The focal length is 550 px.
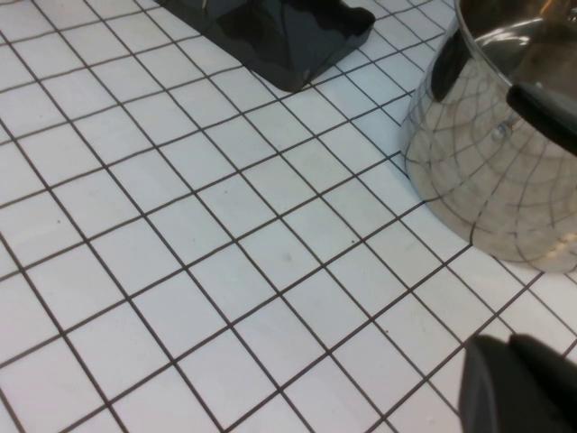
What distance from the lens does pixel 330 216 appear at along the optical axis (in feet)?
1.30

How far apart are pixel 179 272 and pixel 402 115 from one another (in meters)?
0.25

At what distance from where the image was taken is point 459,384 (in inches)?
13.38

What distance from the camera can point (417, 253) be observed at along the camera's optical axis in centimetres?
39.4

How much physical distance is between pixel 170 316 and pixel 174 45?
0.25 m

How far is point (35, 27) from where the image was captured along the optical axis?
1.433ft

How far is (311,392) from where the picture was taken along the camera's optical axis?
0.32 metres

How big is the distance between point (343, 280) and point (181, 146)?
15.3cm

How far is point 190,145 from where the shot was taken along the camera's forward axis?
403 mm

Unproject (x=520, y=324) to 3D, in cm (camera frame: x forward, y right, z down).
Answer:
(37.8, 16.0, 6.6)

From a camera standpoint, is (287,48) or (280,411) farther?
(287,48)

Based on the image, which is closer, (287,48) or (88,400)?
(88,400)

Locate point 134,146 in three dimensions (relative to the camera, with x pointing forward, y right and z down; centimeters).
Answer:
(39.0, -10.8, -5.8)

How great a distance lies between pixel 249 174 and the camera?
1.313ft

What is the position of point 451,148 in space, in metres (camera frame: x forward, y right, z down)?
(0.378, 0.113, -0.055)

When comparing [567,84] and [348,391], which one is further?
[567,84]

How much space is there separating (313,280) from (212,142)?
13.3 cm

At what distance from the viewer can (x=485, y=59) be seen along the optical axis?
0.32 metres

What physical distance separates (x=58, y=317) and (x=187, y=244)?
0.09 metres

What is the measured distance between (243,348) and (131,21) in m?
0.31

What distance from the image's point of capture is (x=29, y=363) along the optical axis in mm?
290
